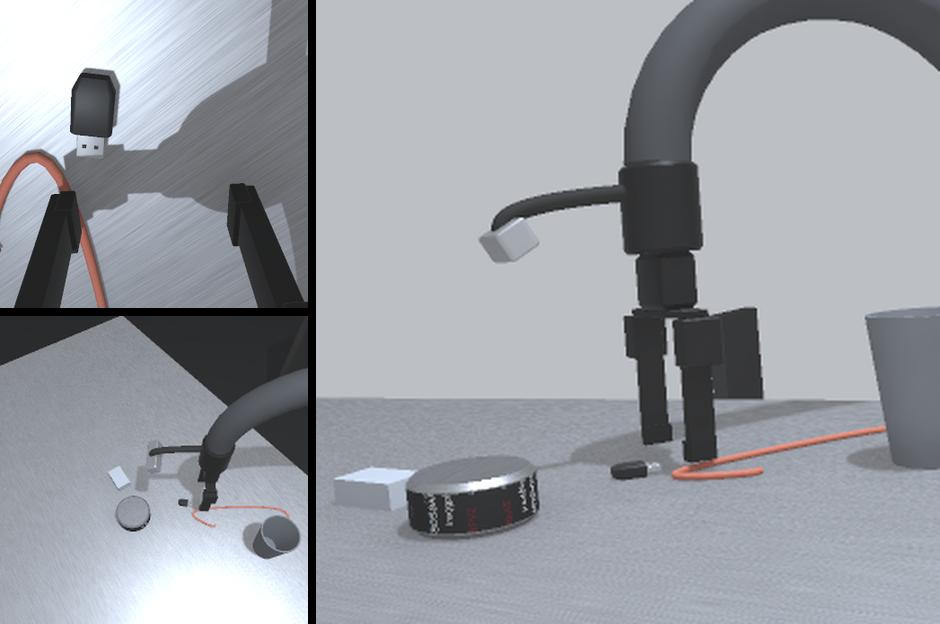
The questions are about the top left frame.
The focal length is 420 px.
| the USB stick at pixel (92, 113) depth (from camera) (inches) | 6.8 |
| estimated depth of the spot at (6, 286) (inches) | 9.0 |
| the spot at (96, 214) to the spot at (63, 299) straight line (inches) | 2.5 |
